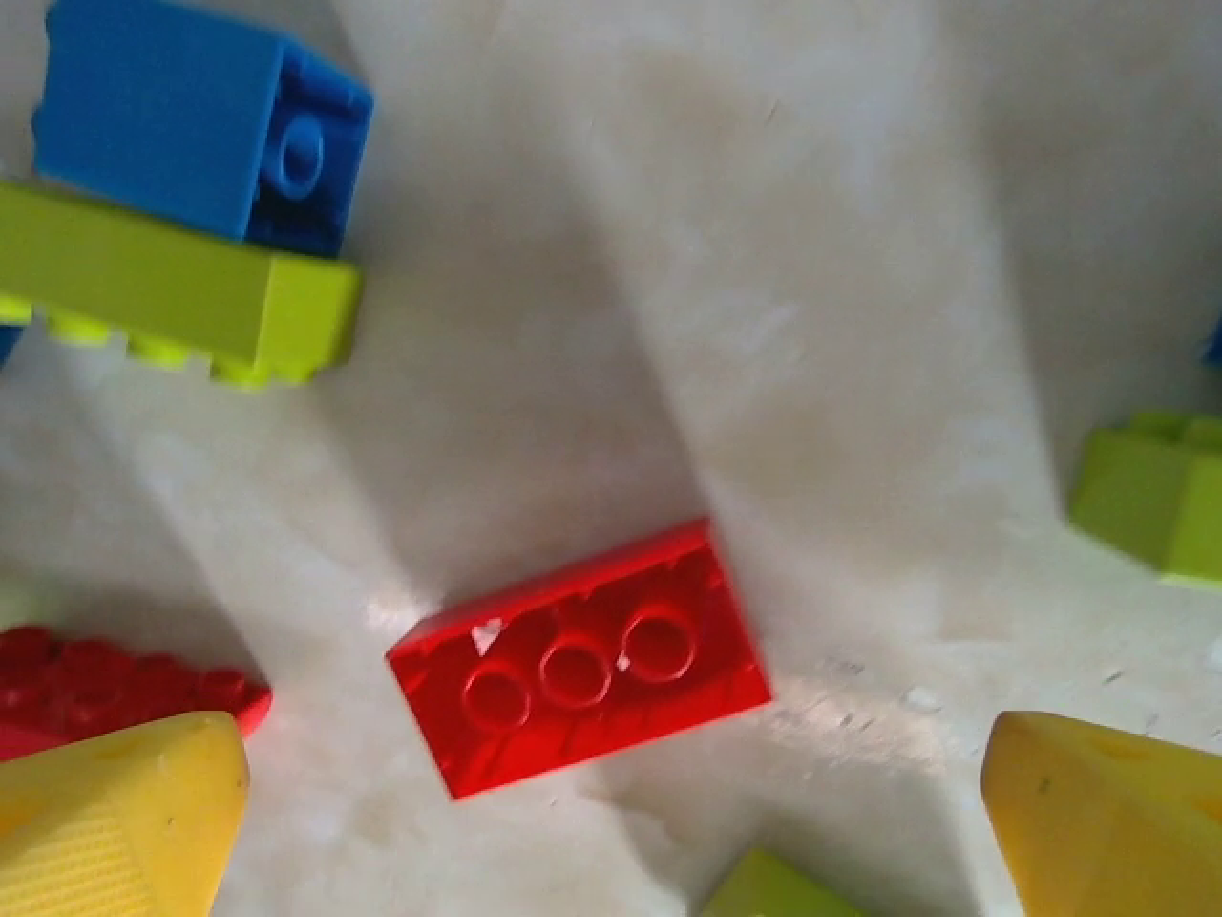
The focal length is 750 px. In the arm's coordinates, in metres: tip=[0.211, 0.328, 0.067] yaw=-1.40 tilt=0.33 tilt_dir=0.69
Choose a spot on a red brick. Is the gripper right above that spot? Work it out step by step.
Red brick: pixel (579, 660)
Going straight down, the gripper lands at: (651, 632)
Error right in the picture ≈ -0.013 m
Error up in the picture ≈ -0.007 m
Picture right, in the arm's axes = (cos(yaw), sin(yaw)) = (cos(-1.40), sin(-1.40)) = (0.170, -0.985)
Picture up, in the arm's axes = (-sin(yaw), cos(yaw)) = (0.985, 0.170)
Move = error right × picture right + error up × picture up = -0.013 × (0.170, -0.985) + (-0.007) × (0.985, 0.170) = (-0.009, 0.012) m
Target = tip + move = (0.211, 0.328) + (-0.009, 0.012) = (0.202, 0.340) m
Distance to move = √((-0.009)² + 0.012²) = 0.015 m
Lined up (within 0.02 m)? 0.015 < 0.02, so yes
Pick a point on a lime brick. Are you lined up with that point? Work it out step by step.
Lime brick: pixel (1152, 497)
Going straight down, the gripper lands at: (651, 632)
Error right in the picture ≈ 0.077 m
Error up in the picture ≈ 0.026 m
Picture right, in the arm's axes = (cos(yaw), sin(yaw)) = (cos(-1.40), sin(-1.40)) = (0.170, -0.985)
Picture up, in the arm's axes = (-sin(yaw), cos(yaw)) = (0.985, 0.170)
Move = error right × picture right + error up × picture up = 0.077 × (0.170, -0.985) + 0.026 × (0.985, 0.170) = (0.039, -0.071) m
Target = tip + move = (0.211, 0.328) + (0.039, -0.071) = (0.250, 0.257) m
Distance to move = √(0.039² + (-0.071)²) = 0.081 m
Lined up (within 0.02 m)? 0.081 ≥ 0.02, so no
